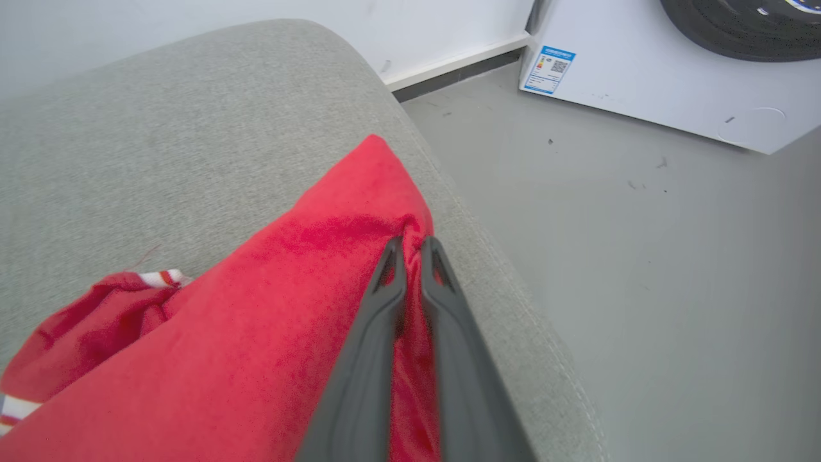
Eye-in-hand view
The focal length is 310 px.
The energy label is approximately 7.7 cm in width.
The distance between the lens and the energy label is 73.5 cm.
